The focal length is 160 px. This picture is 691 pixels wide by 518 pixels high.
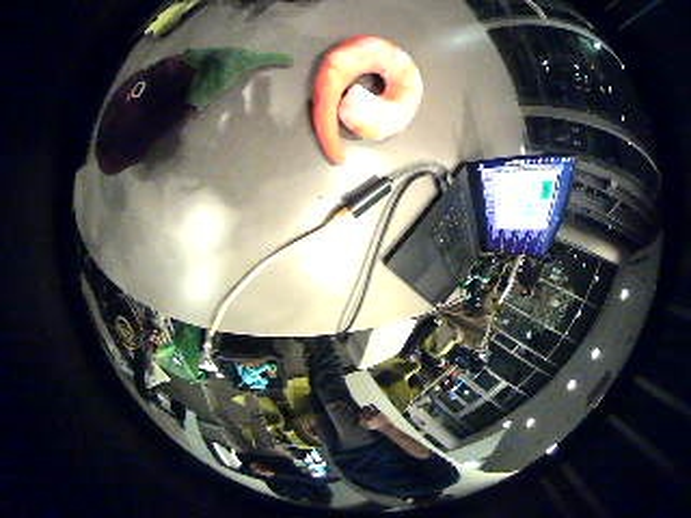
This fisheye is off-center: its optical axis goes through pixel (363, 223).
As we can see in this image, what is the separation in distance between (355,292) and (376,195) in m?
0.162

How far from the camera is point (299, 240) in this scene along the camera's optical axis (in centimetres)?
17.2

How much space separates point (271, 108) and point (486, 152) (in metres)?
0.478

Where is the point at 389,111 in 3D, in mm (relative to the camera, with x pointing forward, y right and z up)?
(146, 23, 106)

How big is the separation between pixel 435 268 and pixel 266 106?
39.2 cm

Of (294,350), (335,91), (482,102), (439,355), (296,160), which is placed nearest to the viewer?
(335,91)

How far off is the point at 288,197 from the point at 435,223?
0.779 feet

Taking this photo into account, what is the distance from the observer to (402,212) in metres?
0.250

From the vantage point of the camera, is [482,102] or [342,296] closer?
[342,296]

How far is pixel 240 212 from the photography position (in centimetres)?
13.6

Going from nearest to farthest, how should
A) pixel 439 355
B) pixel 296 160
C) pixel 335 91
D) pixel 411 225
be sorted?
1. pixel 335 91
2. pixel 296 160
3. pixel 411 225
4. pixel 439 355

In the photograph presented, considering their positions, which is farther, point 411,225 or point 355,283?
point 411,225

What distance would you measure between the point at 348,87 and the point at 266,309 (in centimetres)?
29.6

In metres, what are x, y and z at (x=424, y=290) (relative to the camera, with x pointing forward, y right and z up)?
(0.336, 0.131, -0.171)

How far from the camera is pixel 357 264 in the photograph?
23.3 cm

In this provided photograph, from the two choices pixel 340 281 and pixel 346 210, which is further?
pixel 340 281

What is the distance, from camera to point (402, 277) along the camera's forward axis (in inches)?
10.82

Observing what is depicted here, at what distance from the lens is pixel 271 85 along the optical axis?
0.115 m

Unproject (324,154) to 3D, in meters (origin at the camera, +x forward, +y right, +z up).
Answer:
(0.164, -0.045, 0.065)

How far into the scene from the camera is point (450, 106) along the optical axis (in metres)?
0.240

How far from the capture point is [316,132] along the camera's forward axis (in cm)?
15.5

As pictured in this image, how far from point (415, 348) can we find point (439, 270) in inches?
87.22

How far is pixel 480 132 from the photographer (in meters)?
0.313
